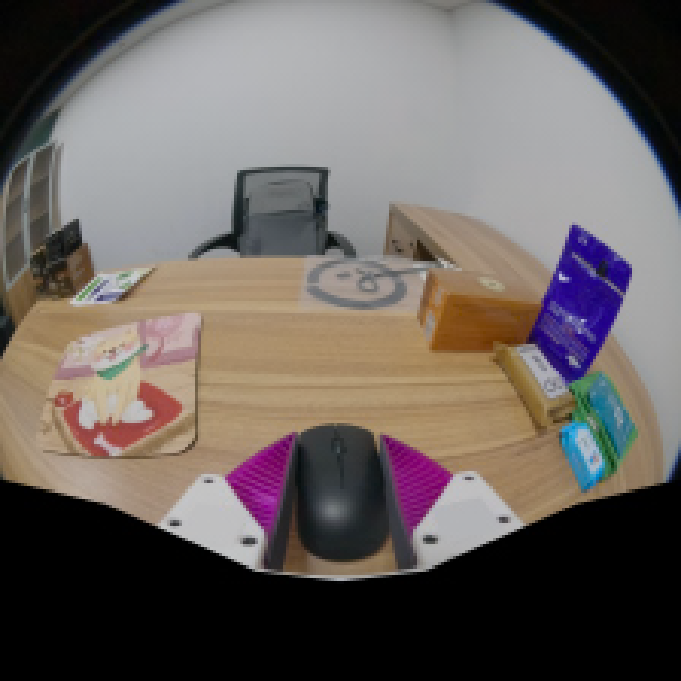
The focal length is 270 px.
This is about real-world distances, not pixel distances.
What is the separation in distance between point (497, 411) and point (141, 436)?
0.342 meters

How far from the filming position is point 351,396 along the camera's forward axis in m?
0.240

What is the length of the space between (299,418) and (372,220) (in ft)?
4.914

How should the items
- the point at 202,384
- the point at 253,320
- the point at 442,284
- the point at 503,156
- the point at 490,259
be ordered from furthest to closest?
the point at 503,156, the point at 490,259, the point at 253,320, the point at 442,284, the point at 202,384

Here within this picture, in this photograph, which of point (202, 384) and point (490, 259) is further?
point (490, 259)

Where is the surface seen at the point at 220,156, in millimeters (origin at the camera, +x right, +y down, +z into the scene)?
(-706, -1070, 1156)

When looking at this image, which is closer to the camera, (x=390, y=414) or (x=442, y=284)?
(x=390, y=414)

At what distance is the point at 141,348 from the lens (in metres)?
0.258

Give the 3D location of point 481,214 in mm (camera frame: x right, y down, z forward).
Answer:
(706, -626, 1089)

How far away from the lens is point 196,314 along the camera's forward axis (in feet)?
1.036

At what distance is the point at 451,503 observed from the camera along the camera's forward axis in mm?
79

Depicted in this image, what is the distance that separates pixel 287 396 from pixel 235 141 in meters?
1.577

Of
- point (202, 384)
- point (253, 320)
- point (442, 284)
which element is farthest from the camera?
point (253, 320)

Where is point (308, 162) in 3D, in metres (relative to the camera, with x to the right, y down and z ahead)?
(-0.181, -0.991, 1.247)

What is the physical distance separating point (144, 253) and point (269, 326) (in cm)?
187.2

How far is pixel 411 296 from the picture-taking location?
1.288ft

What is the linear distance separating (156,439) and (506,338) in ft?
1.311

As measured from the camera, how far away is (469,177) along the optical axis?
112.6 cm

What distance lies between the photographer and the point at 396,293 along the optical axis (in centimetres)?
39.4

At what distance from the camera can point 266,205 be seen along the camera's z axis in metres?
0.927

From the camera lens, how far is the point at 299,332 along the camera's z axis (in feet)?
1.001

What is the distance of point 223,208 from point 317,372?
1549mm

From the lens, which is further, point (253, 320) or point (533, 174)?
point (533, 174)
